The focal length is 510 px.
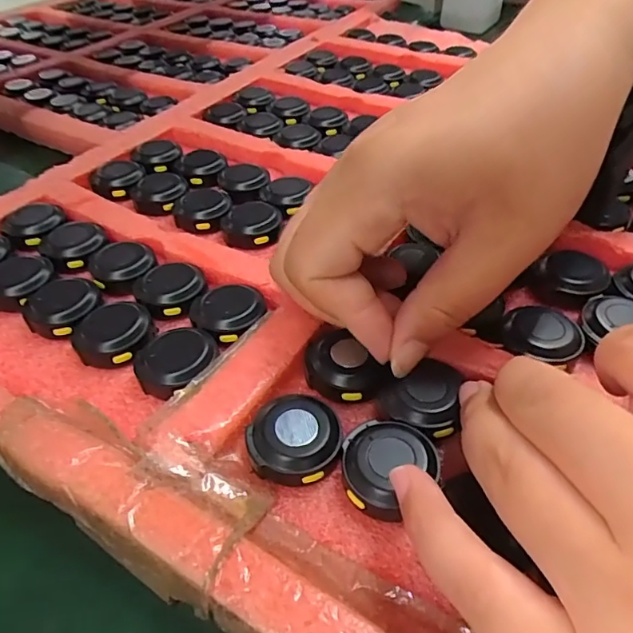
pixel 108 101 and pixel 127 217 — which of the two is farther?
pixel 108 101

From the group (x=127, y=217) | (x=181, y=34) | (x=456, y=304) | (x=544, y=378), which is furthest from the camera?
(x=181, y=34)

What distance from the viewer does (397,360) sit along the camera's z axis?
0.173m

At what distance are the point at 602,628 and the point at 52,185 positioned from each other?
30.1 cm

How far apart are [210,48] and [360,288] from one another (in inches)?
16.76

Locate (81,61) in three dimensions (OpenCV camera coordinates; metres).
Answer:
(-0.216, -0.236, 0.473)

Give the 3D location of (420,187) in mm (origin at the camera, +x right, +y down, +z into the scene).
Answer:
(29, -36, 145)

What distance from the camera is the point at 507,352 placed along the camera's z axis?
187 millimetres

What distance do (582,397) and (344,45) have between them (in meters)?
0.427

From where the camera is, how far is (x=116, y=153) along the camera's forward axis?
0.310 m

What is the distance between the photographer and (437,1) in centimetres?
55.3

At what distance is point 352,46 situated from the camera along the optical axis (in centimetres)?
44.7

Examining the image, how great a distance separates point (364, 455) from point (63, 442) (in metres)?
0.096

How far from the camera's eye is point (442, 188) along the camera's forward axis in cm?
14.5

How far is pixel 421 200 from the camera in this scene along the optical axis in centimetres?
14.7

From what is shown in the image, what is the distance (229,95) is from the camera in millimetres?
371

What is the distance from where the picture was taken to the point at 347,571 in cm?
14.3

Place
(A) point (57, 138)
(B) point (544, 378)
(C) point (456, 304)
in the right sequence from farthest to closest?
1. (A) point (57, 138)
2. (C) point (456, 304)
3. (B) point (544, 378)

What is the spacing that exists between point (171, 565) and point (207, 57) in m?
0.459

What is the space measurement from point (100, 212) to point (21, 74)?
0.287 metres

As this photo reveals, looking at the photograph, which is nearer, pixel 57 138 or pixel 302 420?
pixel 302 420

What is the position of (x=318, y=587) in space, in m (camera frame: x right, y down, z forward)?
(0.001, 0.070, 0.132)

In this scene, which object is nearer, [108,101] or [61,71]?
[108,101]
